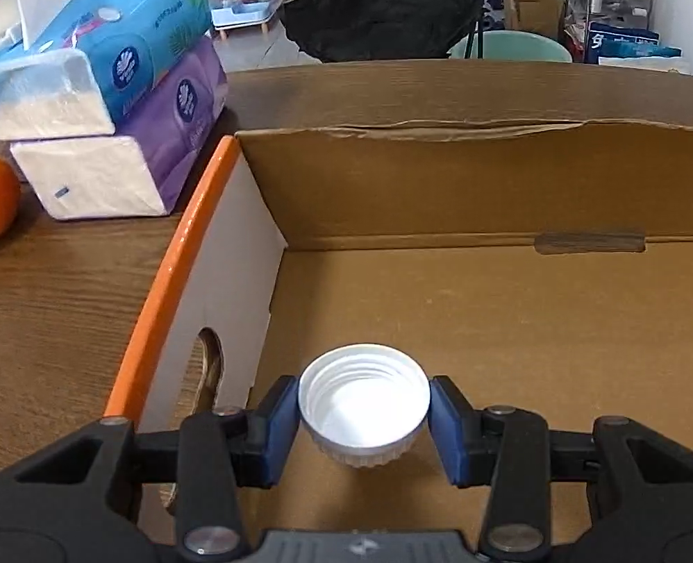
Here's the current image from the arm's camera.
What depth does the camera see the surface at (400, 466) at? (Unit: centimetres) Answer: Approximately 17.9 cm.
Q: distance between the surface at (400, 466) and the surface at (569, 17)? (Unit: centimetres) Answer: Best guess: 199.2 cm.
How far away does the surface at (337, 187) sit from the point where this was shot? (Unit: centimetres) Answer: The surface at (337, 187) sits about 22.6 cm away.
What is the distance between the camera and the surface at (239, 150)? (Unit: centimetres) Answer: I'd estimate 21.0 cm.
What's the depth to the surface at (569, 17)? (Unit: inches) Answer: 65.0 in or so.
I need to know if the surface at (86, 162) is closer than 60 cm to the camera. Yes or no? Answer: yes
